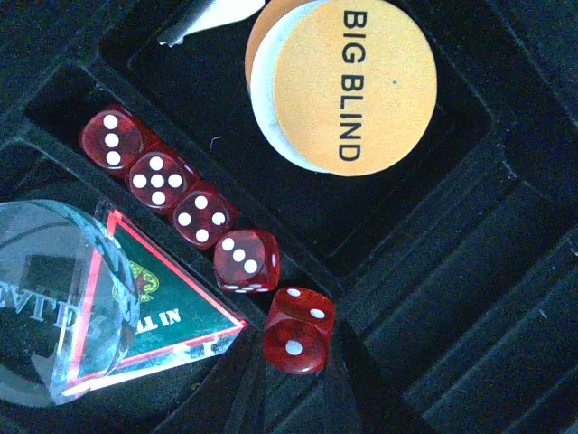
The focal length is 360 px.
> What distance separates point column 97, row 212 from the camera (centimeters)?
10.8 cm
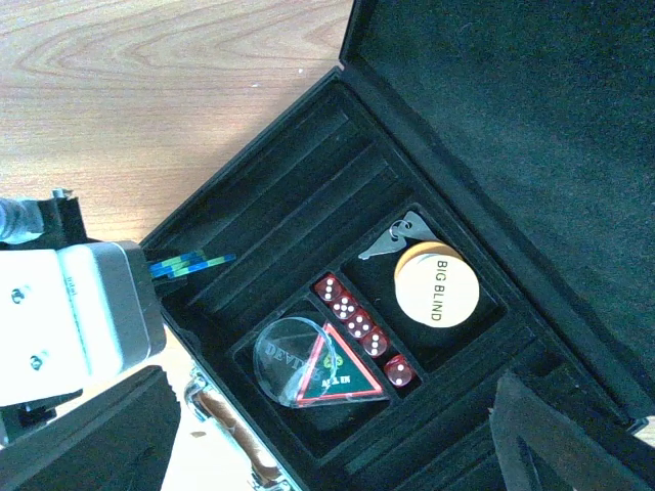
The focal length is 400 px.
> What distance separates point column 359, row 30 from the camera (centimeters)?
22.7 cm
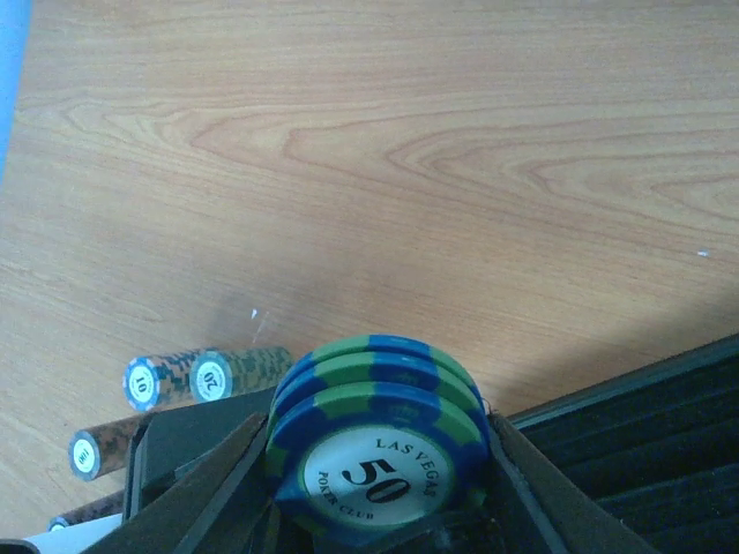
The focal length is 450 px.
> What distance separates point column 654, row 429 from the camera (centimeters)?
24.2 cm
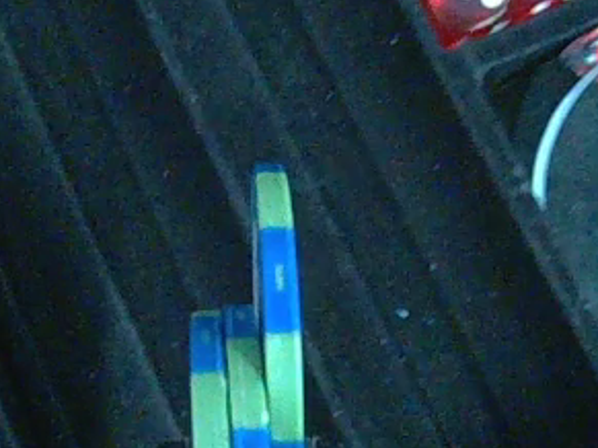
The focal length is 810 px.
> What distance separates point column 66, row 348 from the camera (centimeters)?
14.8 cm
